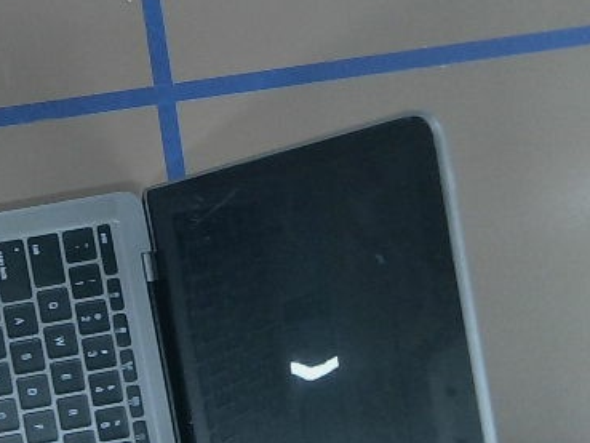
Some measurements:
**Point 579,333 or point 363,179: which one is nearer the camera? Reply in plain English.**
Between point 579,333 and point 363,179, the one more in the foreground is point 363,179.

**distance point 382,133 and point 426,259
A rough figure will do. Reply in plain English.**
The 3D distance between point 382,133 and point 426,259 comes to 41 millimetres.

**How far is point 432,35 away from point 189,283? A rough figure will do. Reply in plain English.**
Measured in 3D, the distance from point 432,35 to point 189,283 is 185 millimetres.

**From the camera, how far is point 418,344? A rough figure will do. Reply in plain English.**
The distance from the camera to point 418,344 is 238 millimetres.

